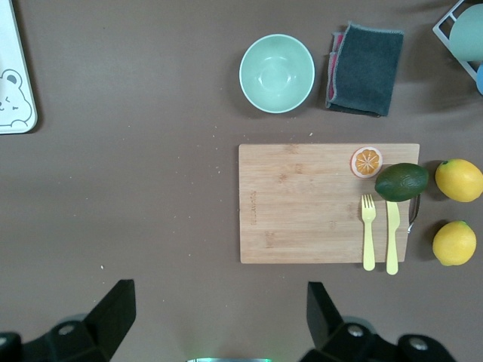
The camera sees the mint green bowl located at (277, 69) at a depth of 50.0 centimeters.
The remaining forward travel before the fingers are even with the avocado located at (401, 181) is 32.2 centimeters.
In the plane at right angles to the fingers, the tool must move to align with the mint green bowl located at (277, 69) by 7.2 centimeters right and 21.2 centimeters up.
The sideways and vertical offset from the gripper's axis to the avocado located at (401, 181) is 27.8 centimeters right and 2.4 centimeters up.
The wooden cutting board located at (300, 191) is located 40.6 centimeters from the end effector's fingertips.
